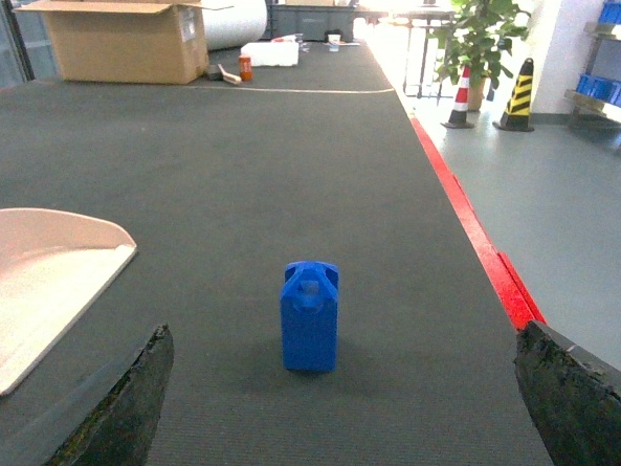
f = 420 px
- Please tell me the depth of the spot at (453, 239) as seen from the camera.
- The depth is 55.6 centimetres.
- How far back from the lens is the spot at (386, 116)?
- Roughly 110.3 centimetres.
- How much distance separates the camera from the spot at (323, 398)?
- Looks like 32.6 centimetres.
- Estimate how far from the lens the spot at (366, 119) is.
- Maybe 107.2 centimetres.
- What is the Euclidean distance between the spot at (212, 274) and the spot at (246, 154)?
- The distance is about 42.6 centimetres.
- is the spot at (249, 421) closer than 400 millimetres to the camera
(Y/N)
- Y
